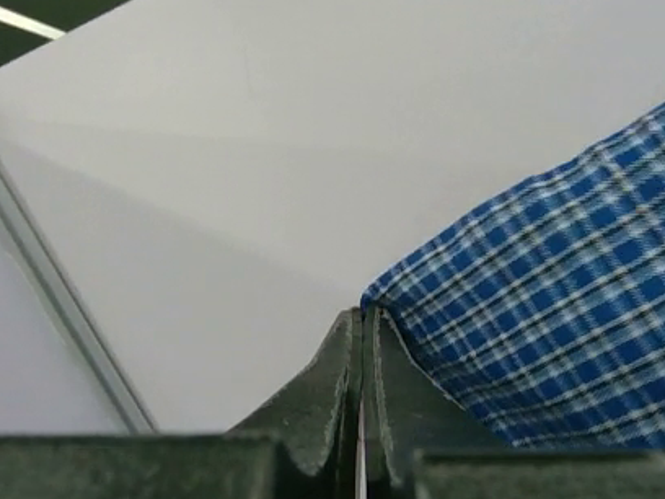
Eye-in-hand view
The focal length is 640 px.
From this vantage point, how far off is the point at (424, 150)? Answer: Approximately 21.1 in.
Does the point at (524, 279) or the point at (132, 128) sit farther from the camera? Answer: That would be the point at (132, 128).
is the point at (493, 25) behind the point at (597, 463) depth-wise Answer: Yes
Estimate the camera's range to the point at (96, 100). Answer: The depth is 23.6 in.
The point at (245, 87) is how far from the camera? Answer: 22.2 in or so.
What's the length of the vector from the point at (424, 150) to the point at (493, 25)? Answer: 4.5 in
